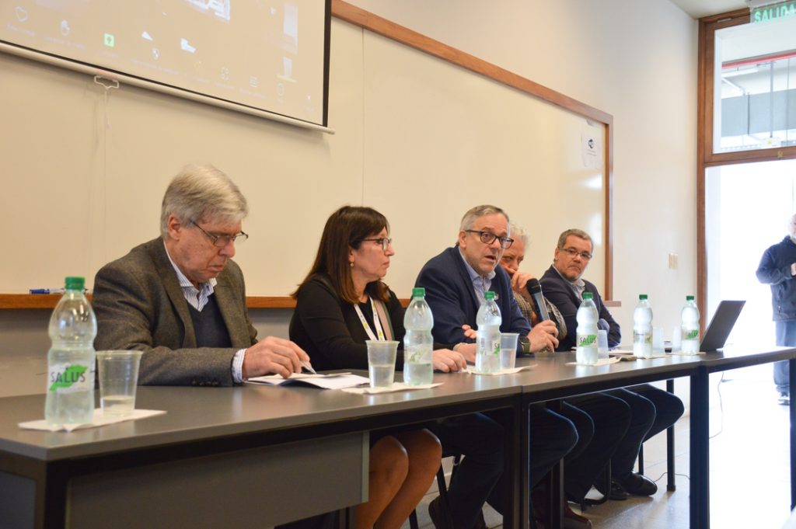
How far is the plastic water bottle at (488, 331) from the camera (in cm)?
200.6
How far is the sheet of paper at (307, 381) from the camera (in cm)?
168.8
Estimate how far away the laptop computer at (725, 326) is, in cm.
300.8
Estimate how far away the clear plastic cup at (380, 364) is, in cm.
159.4
